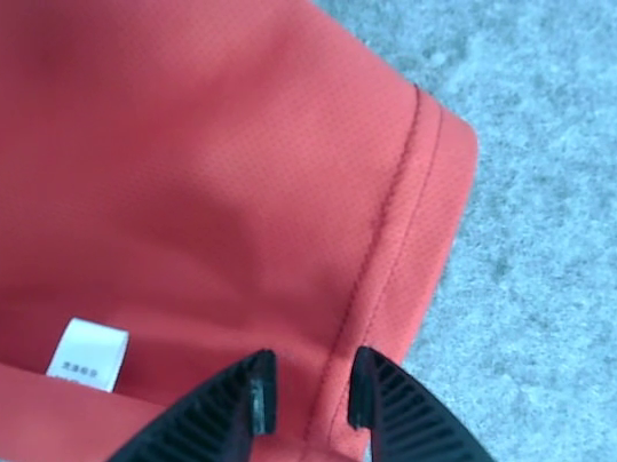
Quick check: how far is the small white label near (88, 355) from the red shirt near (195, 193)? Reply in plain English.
About 1.9 inches, straight-line.
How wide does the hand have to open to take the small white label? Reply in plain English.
My estimate is 0.7 inches.
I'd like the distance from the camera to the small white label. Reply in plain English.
It's roughly 5.2 inches from the lens.
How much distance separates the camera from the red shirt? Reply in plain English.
Roughly 5.1 inches from the viewpoint.
